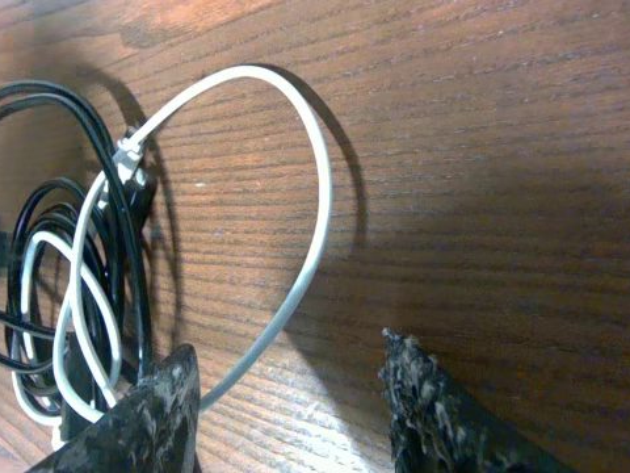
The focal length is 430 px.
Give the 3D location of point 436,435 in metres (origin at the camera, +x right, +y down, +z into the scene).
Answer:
(0.019, 0.031, 0.068)

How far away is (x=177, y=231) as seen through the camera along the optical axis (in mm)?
140

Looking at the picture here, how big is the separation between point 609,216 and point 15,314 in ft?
0.71

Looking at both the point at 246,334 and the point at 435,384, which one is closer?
the point at 435,384

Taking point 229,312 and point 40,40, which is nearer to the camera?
point 229,312

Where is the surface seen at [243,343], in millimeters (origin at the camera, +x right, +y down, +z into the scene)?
(-21, 31, 124)

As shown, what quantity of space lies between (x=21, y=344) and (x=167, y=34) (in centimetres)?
14.6

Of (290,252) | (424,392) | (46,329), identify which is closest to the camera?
(424,392)

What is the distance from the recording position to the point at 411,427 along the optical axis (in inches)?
3.10

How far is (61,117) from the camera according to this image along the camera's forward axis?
18.4 centimetres

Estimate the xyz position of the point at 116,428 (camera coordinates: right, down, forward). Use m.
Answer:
(-0.029, 0.028, 0.060)

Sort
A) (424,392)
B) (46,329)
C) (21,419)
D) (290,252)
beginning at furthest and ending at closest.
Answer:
1. (21,419)
2. (46,329)
3. (290,252)
4. (424,392)

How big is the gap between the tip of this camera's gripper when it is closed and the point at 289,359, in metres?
0.02

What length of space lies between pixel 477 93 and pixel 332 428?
8.5cm

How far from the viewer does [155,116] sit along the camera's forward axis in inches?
5.73

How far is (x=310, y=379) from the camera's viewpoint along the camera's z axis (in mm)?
112

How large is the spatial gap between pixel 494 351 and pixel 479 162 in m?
0.04

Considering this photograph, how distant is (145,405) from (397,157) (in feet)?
0.24

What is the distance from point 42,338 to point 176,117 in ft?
0.36

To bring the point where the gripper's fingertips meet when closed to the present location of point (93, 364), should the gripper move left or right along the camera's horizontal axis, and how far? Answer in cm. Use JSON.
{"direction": "left", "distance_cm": 6.3}

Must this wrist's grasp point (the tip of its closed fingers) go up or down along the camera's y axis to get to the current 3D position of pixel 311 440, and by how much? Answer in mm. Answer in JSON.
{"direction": "down", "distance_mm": 18}

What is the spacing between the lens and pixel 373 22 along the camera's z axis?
0.349ft

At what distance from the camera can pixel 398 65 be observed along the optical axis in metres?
0.10

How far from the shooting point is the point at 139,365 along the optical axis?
13.7cm

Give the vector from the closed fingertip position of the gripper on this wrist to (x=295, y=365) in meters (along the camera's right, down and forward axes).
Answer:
(0.002, 0.000, 0.019)

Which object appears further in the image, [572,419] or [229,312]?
[229,312]

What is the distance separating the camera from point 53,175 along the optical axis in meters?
0.19
